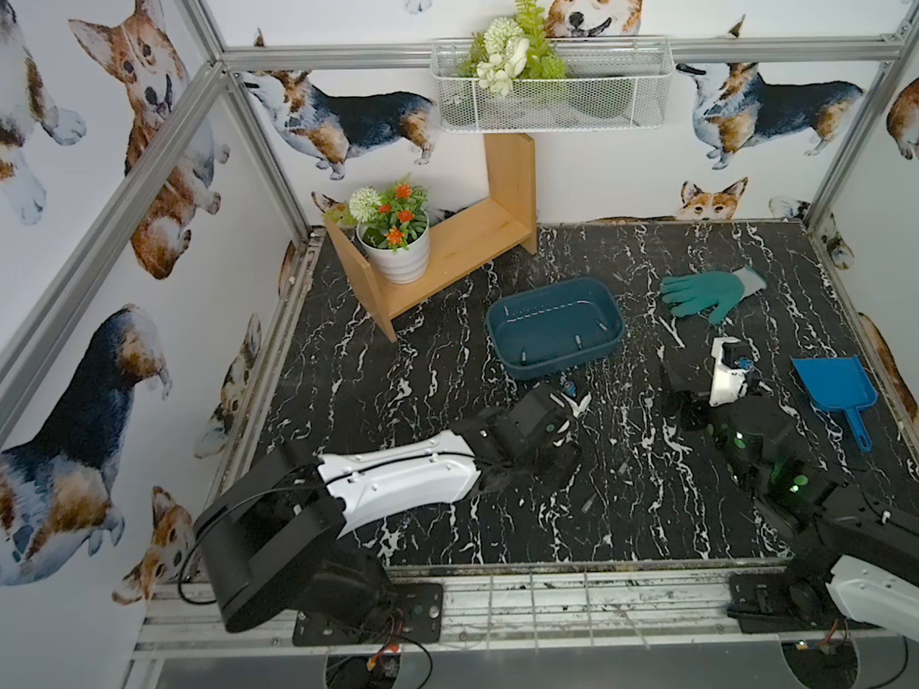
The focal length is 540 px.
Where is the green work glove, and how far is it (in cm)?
(722, 292), 110.4 cm
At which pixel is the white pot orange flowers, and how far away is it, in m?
(393, 230), 0.943 m
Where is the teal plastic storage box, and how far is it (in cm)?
(534, 329), 107.6 cm
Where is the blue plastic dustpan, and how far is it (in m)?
(842, 382), 0.974 m
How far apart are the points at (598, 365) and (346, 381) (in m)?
0.468
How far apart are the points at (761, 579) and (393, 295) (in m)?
0.762
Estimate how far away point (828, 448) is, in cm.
90.9
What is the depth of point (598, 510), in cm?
84.5
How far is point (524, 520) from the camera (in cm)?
83.9
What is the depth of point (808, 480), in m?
0.632
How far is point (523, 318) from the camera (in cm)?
108.1
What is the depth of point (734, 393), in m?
0.723
